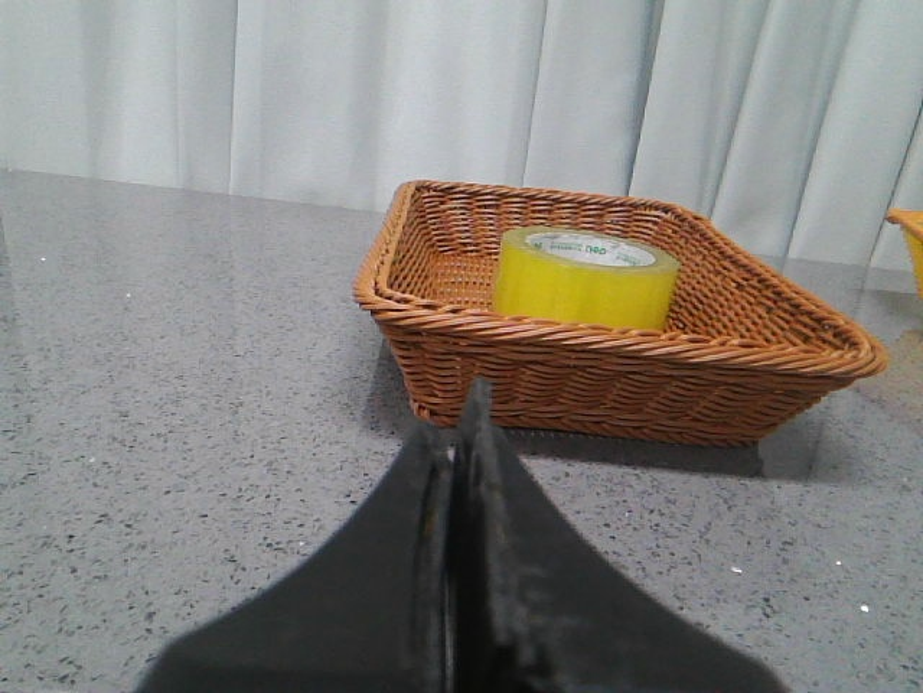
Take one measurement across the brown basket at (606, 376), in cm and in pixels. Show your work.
Real size ~ 24.0 cm
Edges: (353, 296), (870, 335)
Apparent size = sqrt((870 - 353)**2 + (335 - 296)**2) = 518 px
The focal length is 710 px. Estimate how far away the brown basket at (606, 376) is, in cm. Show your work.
Depth = focal length * real size / apparent size = 710 * 24.0 / 518 = 32.9 cm
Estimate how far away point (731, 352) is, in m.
0.29
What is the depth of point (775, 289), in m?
0.41
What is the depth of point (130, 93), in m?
0.74
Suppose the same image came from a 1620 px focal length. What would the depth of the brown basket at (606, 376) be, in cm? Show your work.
Depth = focal length * real size / apparent size = 1620 * 24.0 / 518 = 75.1 cm
